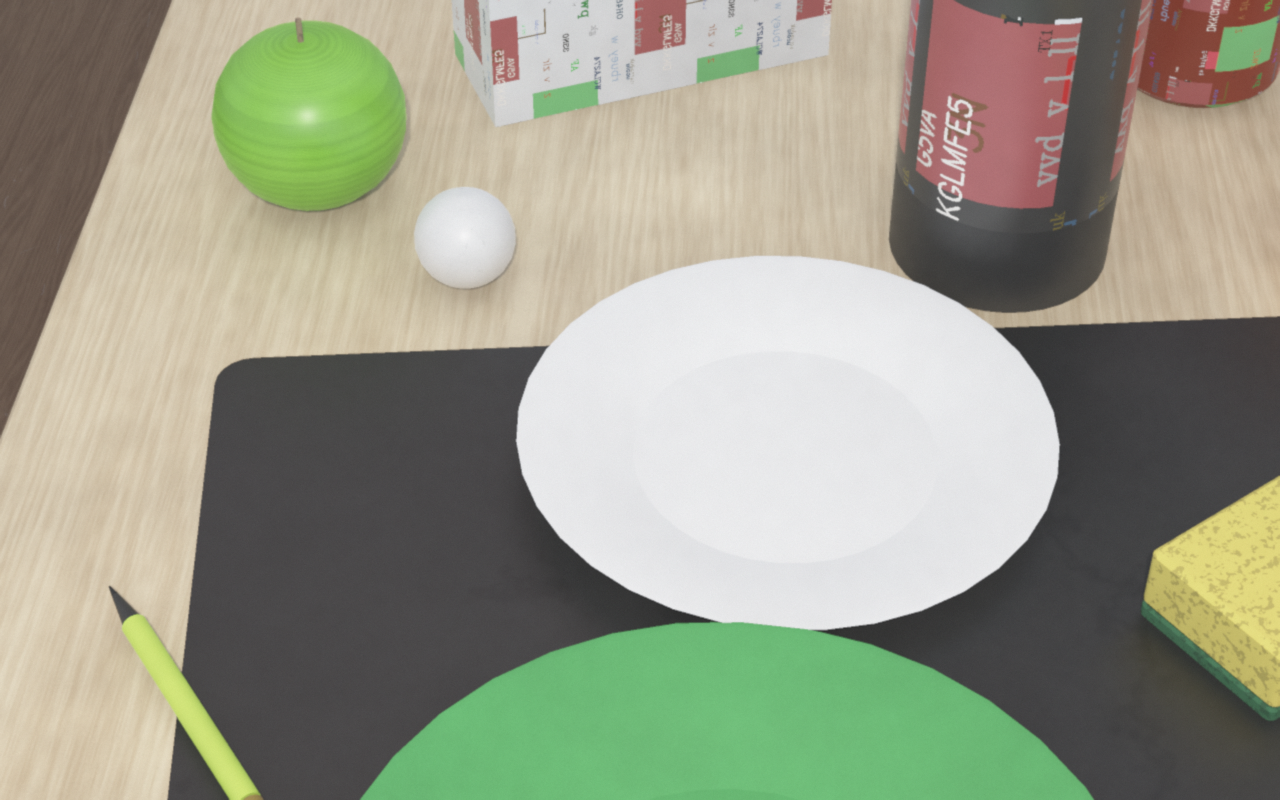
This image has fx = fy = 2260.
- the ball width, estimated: 4 cm
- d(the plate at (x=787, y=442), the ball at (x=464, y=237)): 15 cm
